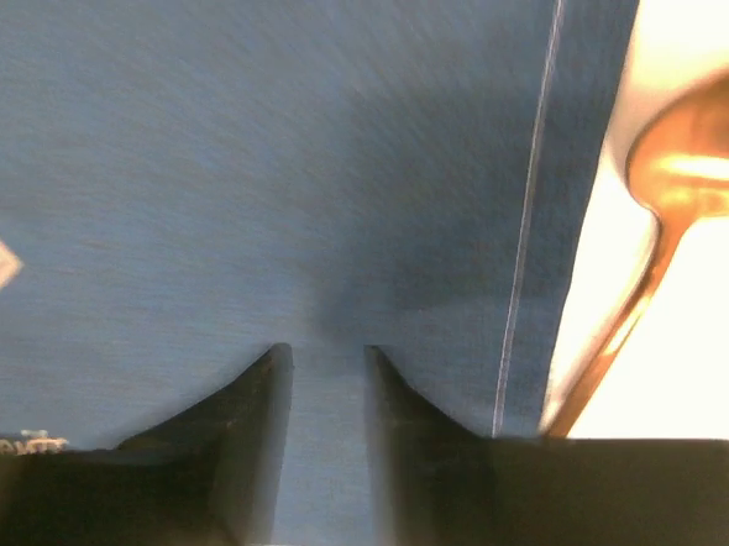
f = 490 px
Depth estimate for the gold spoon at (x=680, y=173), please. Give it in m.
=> 0.124 metres.
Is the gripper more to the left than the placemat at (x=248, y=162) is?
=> Nope.
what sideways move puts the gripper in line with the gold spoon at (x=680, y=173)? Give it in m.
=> Right 0.092 metres.
